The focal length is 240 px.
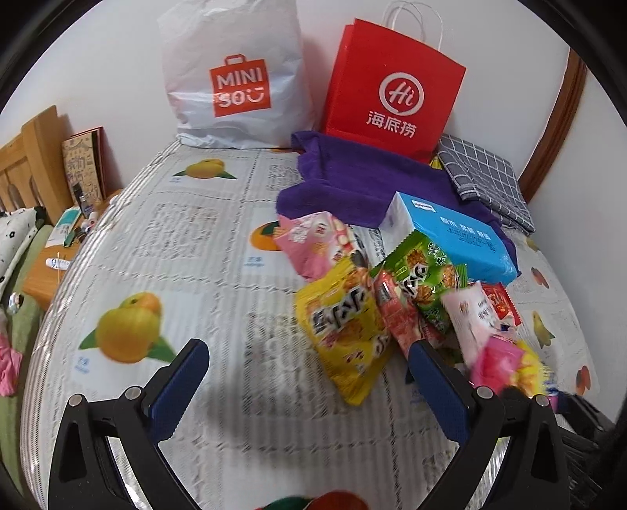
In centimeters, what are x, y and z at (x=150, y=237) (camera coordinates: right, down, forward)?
(-15.5, -3.4, 19.8)

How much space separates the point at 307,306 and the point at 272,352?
40 mm

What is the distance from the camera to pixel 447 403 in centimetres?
6.7

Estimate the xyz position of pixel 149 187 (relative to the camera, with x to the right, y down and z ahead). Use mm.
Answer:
(-205, -110, 248)

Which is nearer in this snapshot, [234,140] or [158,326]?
[158,326]

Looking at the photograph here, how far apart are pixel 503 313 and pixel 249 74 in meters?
0.435

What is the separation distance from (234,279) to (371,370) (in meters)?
0.125

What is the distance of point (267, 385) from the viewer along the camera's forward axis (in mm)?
140

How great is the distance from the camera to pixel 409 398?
5.79 inches

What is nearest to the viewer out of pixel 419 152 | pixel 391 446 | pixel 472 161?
pixel 391 446

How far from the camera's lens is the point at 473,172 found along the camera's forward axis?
412 millimetres

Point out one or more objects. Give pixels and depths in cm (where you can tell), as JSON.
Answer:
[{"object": "red paper bag", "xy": [392, 90], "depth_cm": 30.6}, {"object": "wooden nightstand", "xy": [46, 280]}, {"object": "purple towel", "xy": [353, 177], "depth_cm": 34.9}, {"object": "green packet", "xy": [423, 283], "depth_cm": 16.3}, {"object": "white plastic bag", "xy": [235, 79], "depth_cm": 26.3}, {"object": "fruit-print tablecloth", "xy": [165, 251], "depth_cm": 19.2}]

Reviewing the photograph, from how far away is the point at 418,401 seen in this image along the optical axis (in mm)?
146

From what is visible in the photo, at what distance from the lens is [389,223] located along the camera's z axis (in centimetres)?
24.3

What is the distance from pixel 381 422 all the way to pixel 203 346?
0.123 meters

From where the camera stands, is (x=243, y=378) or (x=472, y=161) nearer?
(x=243, y=378)

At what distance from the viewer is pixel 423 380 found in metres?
0.089

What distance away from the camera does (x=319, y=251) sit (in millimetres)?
176
